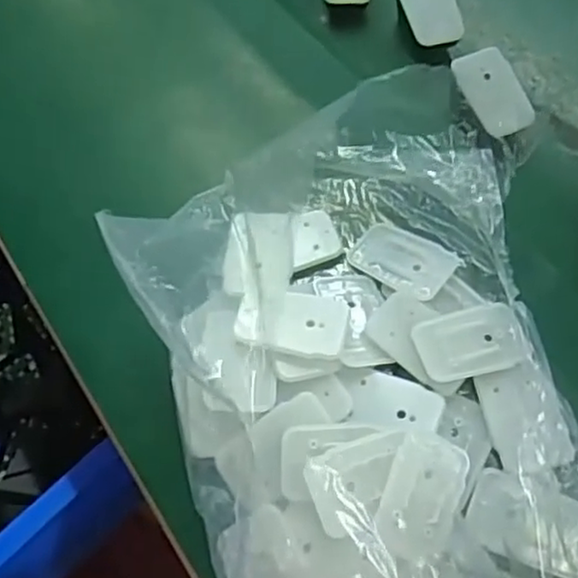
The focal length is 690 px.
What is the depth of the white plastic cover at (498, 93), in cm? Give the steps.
Edge pixels: (471, 52), (515, 133)
Real span ≈ 6.9 cm
Span in pixels = √((515 - 471)² + (133 - 52)²) = 92 px
Distance = focal length × real span / span in pixels = 690 × 6.9 / 92 = 51.8 cm
